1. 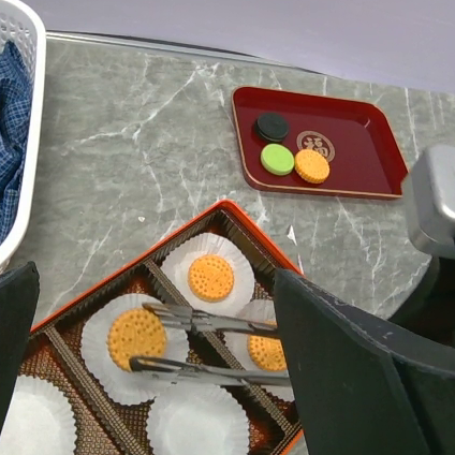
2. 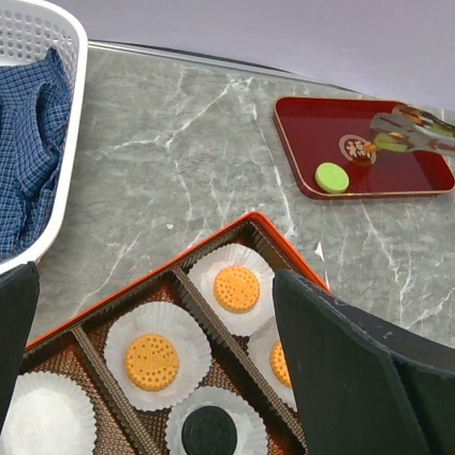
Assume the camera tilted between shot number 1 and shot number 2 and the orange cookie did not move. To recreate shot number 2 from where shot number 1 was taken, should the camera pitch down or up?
up
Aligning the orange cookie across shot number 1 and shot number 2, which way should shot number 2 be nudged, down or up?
up
